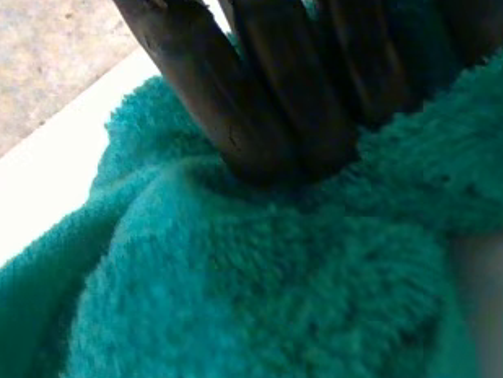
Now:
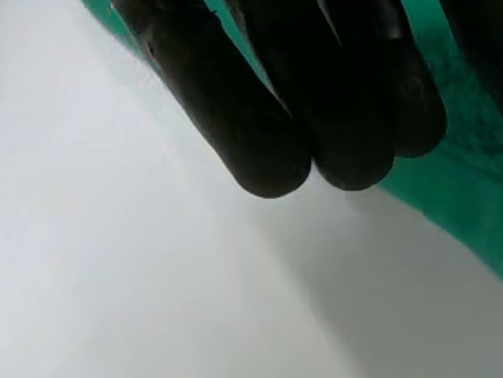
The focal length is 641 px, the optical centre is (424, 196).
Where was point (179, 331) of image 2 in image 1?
out of view
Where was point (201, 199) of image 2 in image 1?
out of view
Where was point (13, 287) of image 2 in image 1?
out of view
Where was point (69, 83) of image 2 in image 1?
out of view
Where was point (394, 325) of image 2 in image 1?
out of view
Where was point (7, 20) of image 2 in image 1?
out of view
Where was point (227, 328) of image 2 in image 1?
out of view
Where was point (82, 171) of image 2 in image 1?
out of view
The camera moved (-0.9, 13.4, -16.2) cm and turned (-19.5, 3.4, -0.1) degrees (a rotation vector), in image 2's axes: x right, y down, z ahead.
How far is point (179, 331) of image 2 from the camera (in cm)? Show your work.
Match in image 1: out of view, so can't triangulate
Estimated depth ≈ 26.5 cm
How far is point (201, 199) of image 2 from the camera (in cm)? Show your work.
Match in image 1: out of view, so can't triangulate
Estimated depth ≈ 29.1 cm
